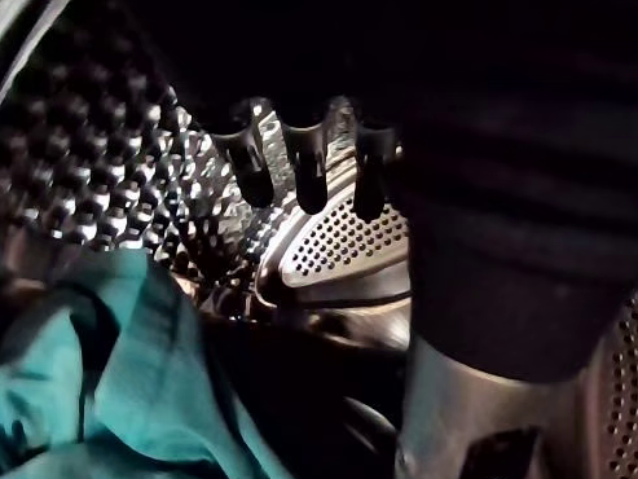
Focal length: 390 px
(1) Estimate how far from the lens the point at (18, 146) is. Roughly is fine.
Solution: Roughly 20 cm from the viewpoint.
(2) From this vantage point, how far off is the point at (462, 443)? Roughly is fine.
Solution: I'd say 8 cm.
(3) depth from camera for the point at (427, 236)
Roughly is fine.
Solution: I'd estimate 6 cm.
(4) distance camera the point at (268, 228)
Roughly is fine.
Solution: 53 cm or so.
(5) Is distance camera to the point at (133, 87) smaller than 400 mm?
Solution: yep
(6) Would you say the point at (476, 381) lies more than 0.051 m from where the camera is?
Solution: yep
